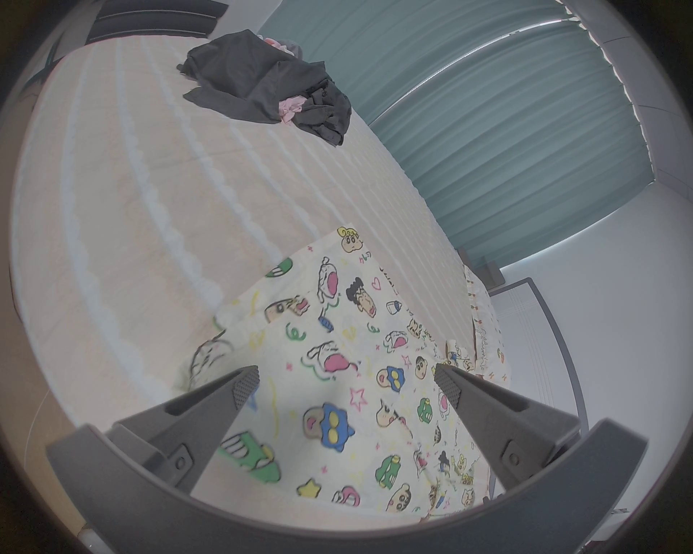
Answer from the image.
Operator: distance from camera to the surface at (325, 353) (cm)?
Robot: ~17.6 centimeters.
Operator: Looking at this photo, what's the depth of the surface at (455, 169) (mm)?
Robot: ~1168 millimeters.
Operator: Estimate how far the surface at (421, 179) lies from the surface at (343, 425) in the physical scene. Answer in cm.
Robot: ~159.6 centimeters.
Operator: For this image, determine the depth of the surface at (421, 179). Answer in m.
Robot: ~1.311 meters.
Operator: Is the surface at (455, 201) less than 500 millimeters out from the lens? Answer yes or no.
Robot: No.
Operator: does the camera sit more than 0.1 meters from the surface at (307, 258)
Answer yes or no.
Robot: Yes.
